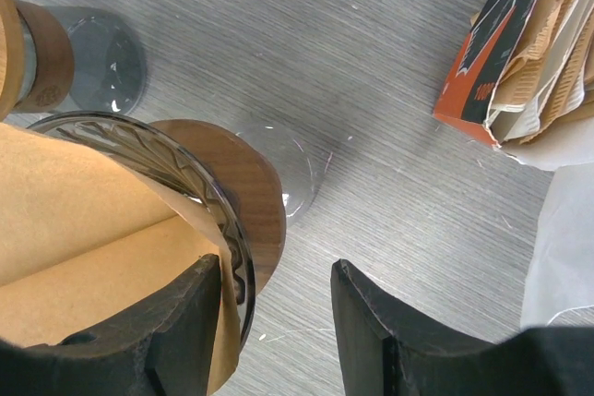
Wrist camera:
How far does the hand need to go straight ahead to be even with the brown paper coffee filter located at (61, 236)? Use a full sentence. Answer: The forward distance from the fingertips along the tool axis to the brown paper coffee filter located at (61, 236) is 9 mm.
